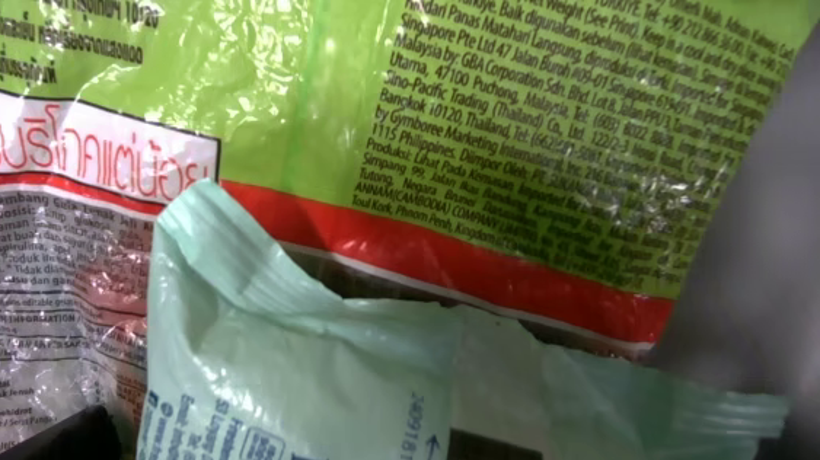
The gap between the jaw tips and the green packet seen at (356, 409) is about 3.5 cm.
